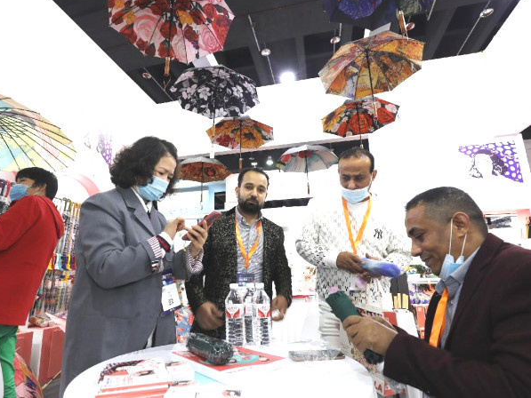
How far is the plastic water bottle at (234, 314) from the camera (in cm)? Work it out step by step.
Edge pixels: (234, 283), (235, 345)
Actual span ≈ 29.6 cm
Span in the image = √((235 - 234)² + (345 - 283)²) = 62 px
Focal length ≈ 350 px
Distance from the camera = focal length × actual span / span in the image = 350 × 29.6 / 62 = 167.1 cm
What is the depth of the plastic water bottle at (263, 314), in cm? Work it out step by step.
Edge pixels: (262, 283), (262, 345)
Actual span ≈ 29.8 cm
Span in the image = 345 - 283 = 62 px
Distance from the camera = focal length × actual span / span in the image = 350 × 29.8 / 62 = 168.2 cm
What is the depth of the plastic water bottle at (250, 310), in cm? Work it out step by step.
Edge pixels: (249, 282), (250, 345)
Actual span ≈ 29.9 cm
Span in the image = √((250 - 249)² + (345 - 282)²) = 63 px
Distance from the camera = focal length × actual span / span in the image = 350 × 29.9 / 63 = 166.1 cm
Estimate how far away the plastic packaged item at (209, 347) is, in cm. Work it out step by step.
Edge pixels: (186, 342), (232, 355)
Actual span ≈ 17.8 cm
Span in the image = √((232 - 186)² + (355 - 342)²) = 48 px
Distance from the camera = focal length × actual span / span in the image = 350 × 17.8 / 48 = 129.8 cm
